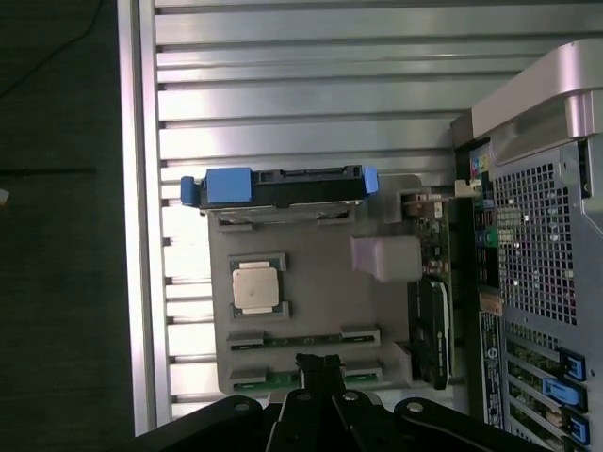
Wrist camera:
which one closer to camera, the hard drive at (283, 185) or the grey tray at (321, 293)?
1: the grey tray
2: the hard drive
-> 2
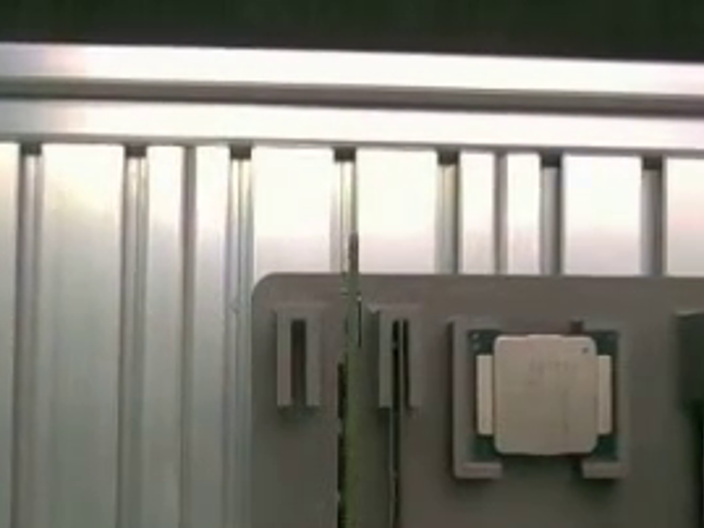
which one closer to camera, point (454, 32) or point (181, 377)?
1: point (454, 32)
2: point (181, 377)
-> 2
